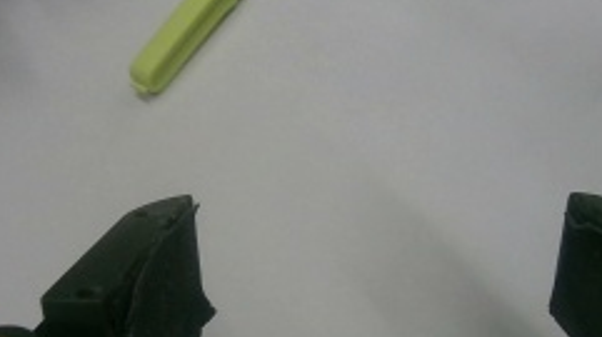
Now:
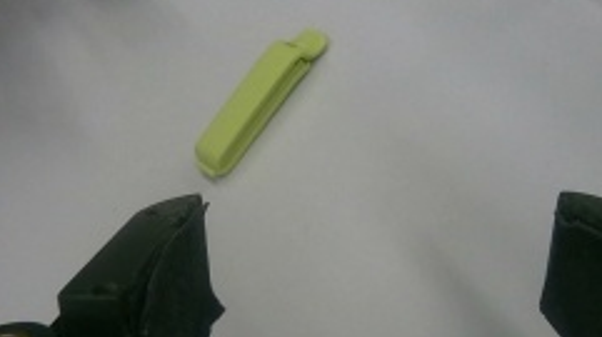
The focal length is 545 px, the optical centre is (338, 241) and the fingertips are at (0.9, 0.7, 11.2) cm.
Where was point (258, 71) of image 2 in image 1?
[188, 0]
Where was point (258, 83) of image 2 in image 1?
[188, 10]
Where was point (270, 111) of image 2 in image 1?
[200, 37]
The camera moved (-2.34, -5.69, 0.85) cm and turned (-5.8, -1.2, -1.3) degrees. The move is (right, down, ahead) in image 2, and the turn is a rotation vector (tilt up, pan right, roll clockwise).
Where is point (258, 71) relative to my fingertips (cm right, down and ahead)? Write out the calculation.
Same point in image 1: (188, 0)
Lens distortion: small
Without the rotation = (188, 0) rotated by (5.8, 1.2, 1.3) degrees = (199, -71)
Disparity in y = -71 − 71 = -142 px
Pixels from centre = -71 − 241 = -312 px
Depth = (focal length × move down − pixels from centre × move ahead) ÷ disparity = (545 × (-5.69) − (-312) × 0.85) ÷ (-142) = (-3101.05 − (-265.2)) ÷ (-142) = -2835.85 ÷ (-142) = 20.0 cm
Right of the camera = (x − centre x) × depth ÷ focal length = (258 − 338) × 20.0 ÷ 545 = -2.9 cm
Down from the camera = (y − centre y) × depth ÷ focal length = (71 − 241) × 20.0 ÷ 545 = -6.2 cm
From the fingertips = (right, down, depth) − fingertips = (-2.9, -6.2, 20.0) − (0.9, 0.7, 11.2) = (-3.8, -6.9, 8.8) cm
Would closing now pinch that exact spot? no
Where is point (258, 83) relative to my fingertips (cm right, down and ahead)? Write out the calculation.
Same point in image 1: (188, 10)
Lens distortion: small
Without the rotation = (188, 10) rotated by (5.8, 1.2, 1.3) degrees = (199, -60)
Disparity in y = -60 − 83 = -143 px
Pixels from centre = -60 − 241 = -301 px
Depth = (focal length × move down − pixels from centre × move ahead) ÷ disparity = (545 × (-5.69) − (-301) × 0.85) ÷ (-143) = (-3101.05 − (-255.85)) ÷ (-143) = -2845.2 ÷ (-143) = 19.9 cm
Right of the camera = (x − centre x) × depth ÷ focal length = (258 − 338) × 19.9 ÷ 545 = -2.9 cm
Down from the camera = (y − centre y) × depth ÷ focal length = (83 − 241) × 19.9 ÷ 545 = -5.8 cm
From the fingertips = (right, down, depth) − fingertips = (-2.9, -5.8, 19.9) − (0.9, 0.7, 11.2) = (-3.8, -6.5, 8.7) cm
Would closing now pinch that exact spot? no
